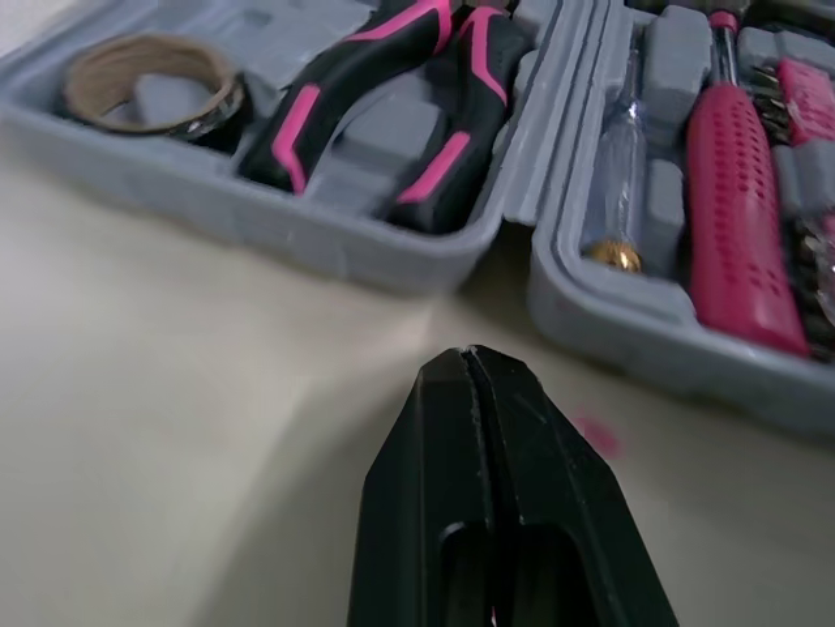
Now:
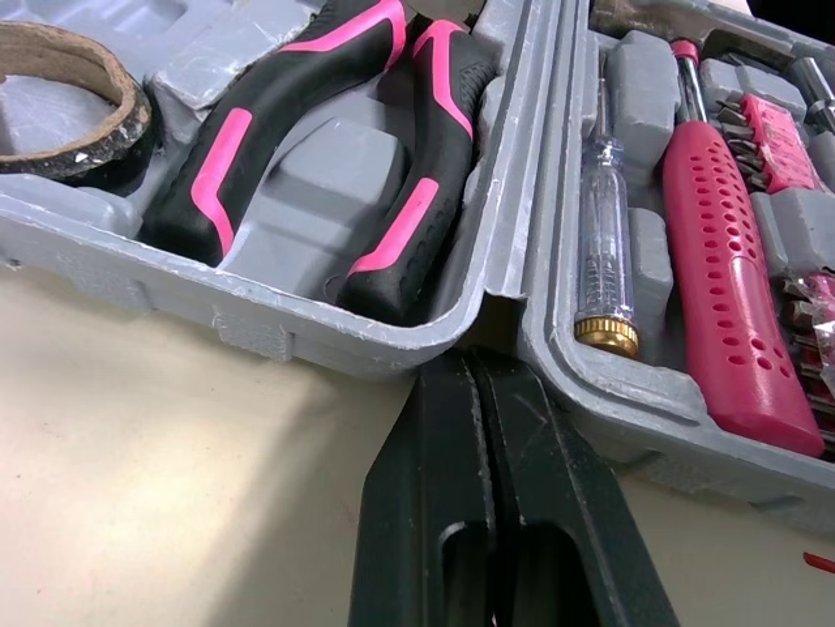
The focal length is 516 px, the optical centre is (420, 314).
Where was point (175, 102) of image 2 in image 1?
[262, 86]
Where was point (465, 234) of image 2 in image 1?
[491, 175]
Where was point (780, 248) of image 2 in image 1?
[797, 194]
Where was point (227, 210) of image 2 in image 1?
[300, 160]
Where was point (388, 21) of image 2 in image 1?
[435, 11]
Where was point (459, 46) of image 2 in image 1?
[499, 28]
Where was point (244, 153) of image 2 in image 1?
[314, 118]
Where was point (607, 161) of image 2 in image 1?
[630, 119]
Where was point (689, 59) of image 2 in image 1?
[727, 29]
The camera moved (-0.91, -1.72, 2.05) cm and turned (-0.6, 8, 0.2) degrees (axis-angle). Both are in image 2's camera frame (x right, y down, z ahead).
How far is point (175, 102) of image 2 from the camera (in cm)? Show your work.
In image 1: (262, 86)
Lens distortion: small
With the camera's turn undone = (262, 86) rotated by (0.6, -8, -0.2) degrees = (177, 67)
Disparity in y = 67 − 102 = -35 px
Pixels from centre = 67 − 314 = -247 px
Depth = (focal length × move down − pixels from centre × move ahead) ÷ disparity = (516 × (-1.72) − (-247) × 2.05) ÷ (-35) = (-887.52 − (-506.35)) ÷ (-35) = -381.17 ÷ (-35) = 10.9 cm
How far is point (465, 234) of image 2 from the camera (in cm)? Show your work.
In image 1: (491, 175)
Lens distortion: small
With the camera's turn undone = (491, 175) rotated by (0.6, -8, -0.2) degrees = (418, 170)
Disparity in y = 170 − 234 = -64 px
Pixels from centre = 170 − 314 = -144 px
Depth = (focal length × move down − pixels from centre × move ahead) ÷ disparity = (516 × (-1.72) − (-144) × 2.05) ÷ (-64) = (-887.52 − (-295.2)) ÷ (-64) = -592.32 ÷ (-64) = 9.3 cm
